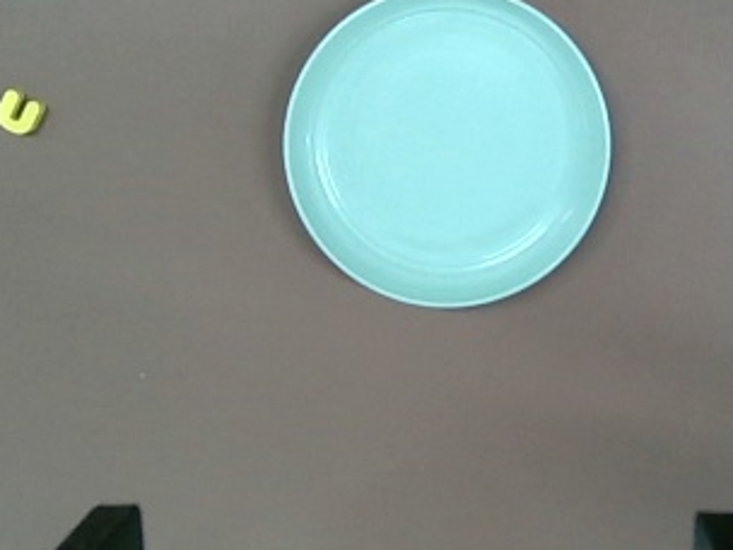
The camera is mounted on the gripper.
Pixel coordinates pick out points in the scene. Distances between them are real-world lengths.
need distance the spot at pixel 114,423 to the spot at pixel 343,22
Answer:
30.8 cm
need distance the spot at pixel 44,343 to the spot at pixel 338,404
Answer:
19.5 cm
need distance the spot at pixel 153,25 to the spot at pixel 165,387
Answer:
23.5 cm
